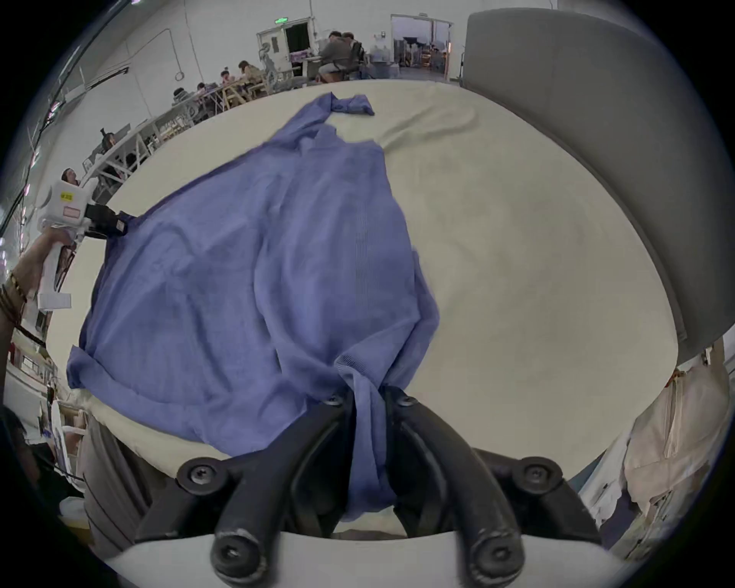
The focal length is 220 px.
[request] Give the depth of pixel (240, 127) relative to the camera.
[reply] 469 mm.
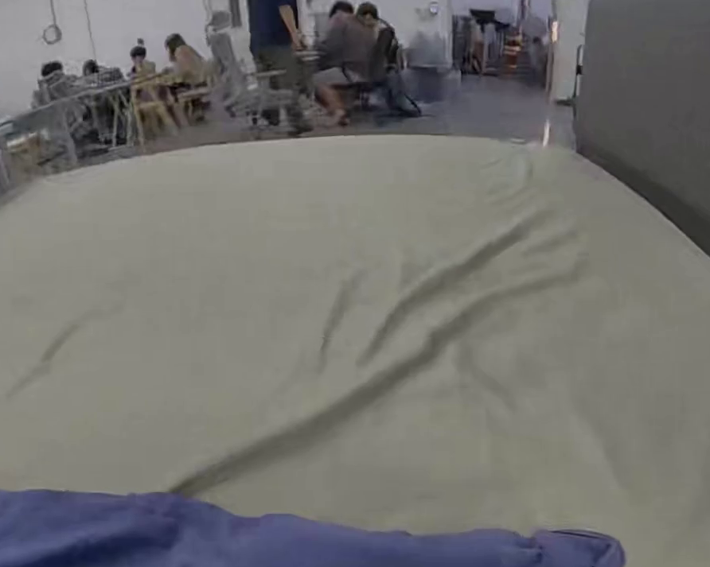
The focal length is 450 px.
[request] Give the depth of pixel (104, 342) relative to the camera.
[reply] 478 mm.
